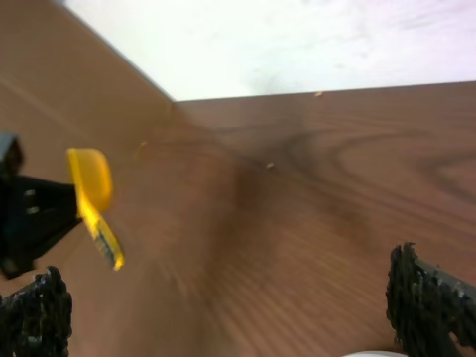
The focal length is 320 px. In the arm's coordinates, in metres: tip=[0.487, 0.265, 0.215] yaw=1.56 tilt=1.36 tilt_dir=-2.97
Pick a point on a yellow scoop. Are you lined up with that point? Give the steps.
Yellow scoop: pixel (87, 160)
Going straight down, the gripper lands: below the picture
Error right in the picture ≈ -0.147 m
Error up in the picture ≈ 0.177 m
Picture right, in the arm's axes = (cos(yaw), sin(yaw)) = (cos(1.56), sin(1.56)) = (0.011, 1.000)
Picture up, in the arm's axes = (-sin(yaw), cos(yaw)) = (-1.000, 0.011)
Move = error right · picture right + error up · picture up = -0.147 · (0.011, 1.000) + 0.177 · (-1.000, 0.011) = (-0.179, -0.145) m
Target = tip + move = (0.487, 0.265) + (-0.179, -0.145) = (0.308, 0.120) m
Length of the move = √((-0.179)² + (-0.145)²) = 0.230 m
Lined up (within 0.02 m)? 0.230 ≥ 0.02, so no
